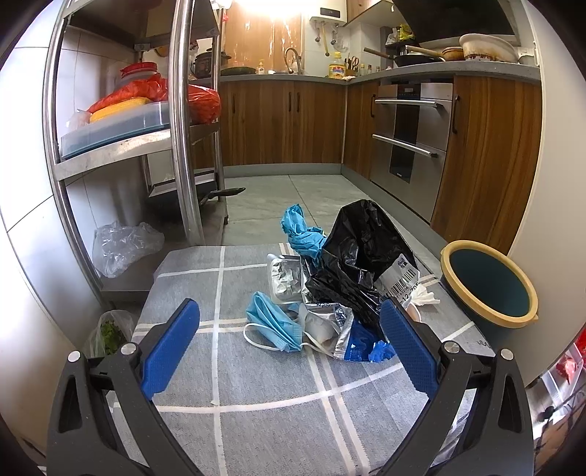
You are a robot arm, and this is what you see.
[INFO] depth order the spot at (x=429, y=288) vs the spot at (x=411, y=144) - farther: the spot at (x=411, y=144)
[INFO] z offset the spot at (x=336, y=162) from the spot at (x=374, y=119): 58 cm
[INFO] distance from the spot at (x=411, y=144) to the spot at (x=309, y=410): 105 cm
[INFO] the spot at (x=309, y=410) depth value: 18 cm
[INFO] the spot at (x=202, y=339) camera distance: 25 cm
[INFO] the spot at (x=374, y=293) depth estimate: 19 cm
